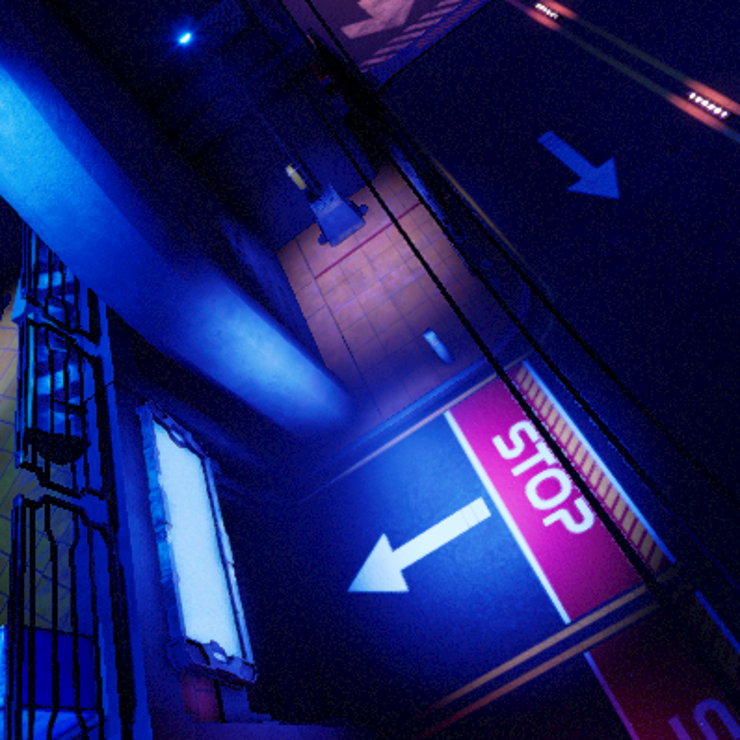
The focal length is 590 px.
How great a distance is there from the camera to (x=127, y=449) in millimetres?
7954

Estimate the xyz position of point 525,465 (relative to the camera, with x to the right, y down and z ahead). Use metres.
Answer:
(2.70, 1.68, 10.20)

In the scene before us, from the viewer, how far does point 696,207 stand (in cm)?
1109

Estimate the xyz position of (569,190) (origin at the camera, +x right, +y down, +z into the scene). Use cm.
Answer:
(429, -382, 1275)

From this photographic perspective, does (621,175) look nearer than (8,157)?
No

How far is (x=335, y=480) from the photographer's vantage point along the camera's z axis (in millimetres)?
11954

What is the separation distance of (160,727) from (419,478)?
6329mm

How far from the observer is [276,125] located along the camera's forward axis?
46.0ft

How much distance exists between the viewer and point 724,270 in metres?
10.2

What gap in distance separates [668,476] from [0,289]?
525 inches

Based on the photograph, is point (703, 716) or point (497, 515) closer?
point (703, 716)

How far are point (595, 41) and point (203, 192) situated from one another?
1015 centimetres

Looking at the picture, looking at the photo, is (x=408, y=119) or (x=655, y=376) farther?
(x=408, y=119)

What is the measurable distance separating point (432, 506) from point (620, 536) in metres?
8.86

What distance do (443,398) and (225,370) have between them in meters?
4.26

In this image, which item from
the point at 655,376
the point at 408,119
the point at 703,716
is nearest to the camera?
the point at 703,716

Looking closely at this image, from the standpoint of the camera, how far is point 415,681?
9310mm

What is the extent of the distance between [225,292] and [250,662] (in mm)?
5211

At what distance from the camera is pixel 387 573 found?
10436 mm

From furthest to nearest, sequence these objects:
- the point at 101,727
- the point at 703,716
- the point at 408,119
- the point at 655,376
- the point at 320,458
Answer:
1. the point at 408,119
2. the point at 320,458
3. the point at 655,376
4. the point at 703,716
5. the point at 101,727

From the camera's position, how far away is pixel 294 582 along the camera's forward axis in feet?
36.9

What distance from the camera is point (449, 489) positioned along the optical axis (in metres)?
10.7

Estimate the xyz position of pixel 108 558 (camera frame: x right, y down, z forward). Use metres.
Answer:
(-2.98, 2.17, 6.81)
